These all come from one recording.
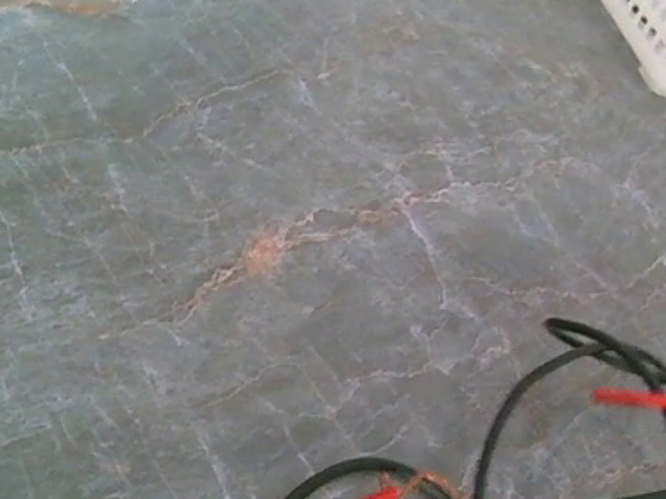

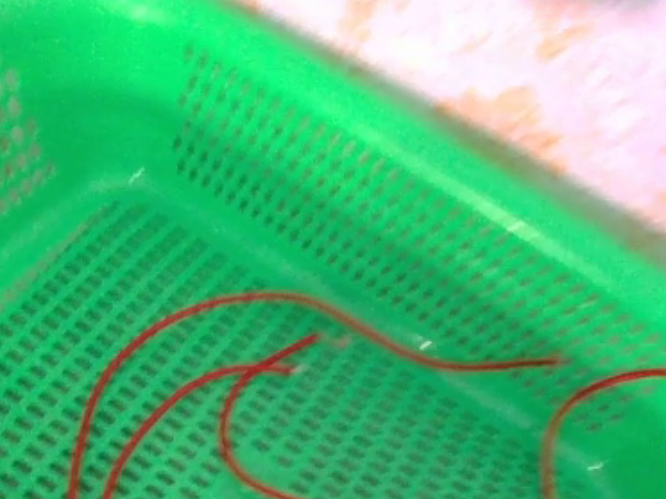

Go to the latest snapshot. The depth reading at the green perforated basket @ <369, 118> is 28.7 centimetres.
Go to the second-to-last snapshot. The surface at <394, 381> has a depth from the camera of 19.7 centimetres.
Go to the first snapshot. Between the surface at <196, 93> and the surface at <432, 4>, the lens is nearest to the surface at <196, 93>.
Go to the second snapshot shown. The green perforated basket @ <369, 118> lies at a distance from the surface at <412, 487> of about 15.6 centimetres.
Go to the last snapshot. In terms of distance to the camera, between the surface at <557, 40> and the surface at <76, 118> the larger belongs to the surface at <76, 118>.
